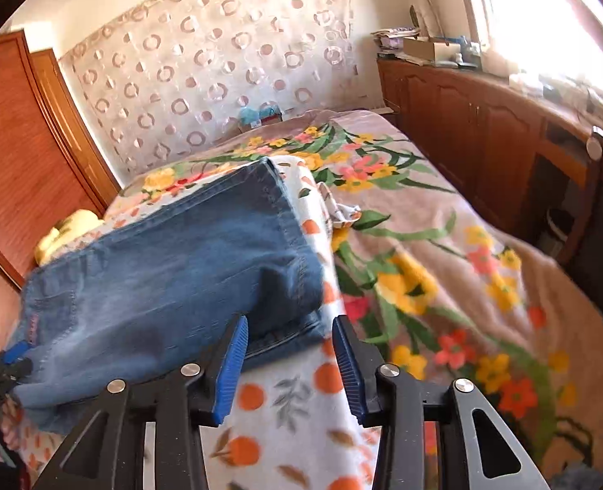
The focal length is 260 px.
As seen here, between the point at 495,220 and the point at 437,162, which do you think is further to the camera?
the point at 437,162

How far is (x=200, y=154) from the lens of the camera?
4.069 ft

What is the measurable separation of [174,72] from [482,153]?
1989 millimetres

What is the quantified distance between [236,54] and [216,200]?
1779 millimetres

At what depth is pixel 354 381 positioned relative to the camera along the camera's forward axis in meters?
0.076

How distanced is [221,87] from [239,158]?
3.219 feet

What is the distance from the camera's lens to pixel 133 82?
1.351 metres

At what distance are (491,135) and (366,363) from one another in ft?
3.891

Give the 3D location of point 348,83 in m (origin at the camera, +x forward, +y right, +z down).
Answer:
(1.629, 0.355, -1.199)

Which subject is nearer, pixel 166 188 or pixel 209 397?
pixel 209 397

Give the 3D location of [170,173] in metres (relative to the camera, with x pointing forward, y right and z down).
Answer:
(1.153, -0.656, -0.370)

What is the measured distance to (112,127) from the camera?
60.47 inches

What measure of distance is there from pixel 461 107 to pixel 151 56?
2000mm

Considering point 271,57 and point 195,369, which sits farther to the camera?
point 271,57

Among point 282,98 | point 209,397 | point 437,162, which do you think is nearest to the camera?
point 209,397

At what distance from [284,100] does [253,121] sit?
0.294m

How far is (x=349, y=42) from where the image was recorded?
141.1 centimetres

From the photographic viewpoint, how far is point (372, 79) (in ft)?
5.306

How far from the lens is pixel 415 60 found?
1103 millimetres

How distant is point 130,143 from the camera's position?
168.4 centimetres

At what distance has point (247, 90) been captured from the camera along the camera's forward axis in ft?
5.355

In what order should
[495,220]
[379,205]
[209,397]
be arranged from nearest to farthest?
[209,397], [379,205], [495,220]

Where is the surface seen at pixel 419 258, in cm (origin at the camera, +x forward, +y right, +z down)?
(44.5, 21.9, 2.4)
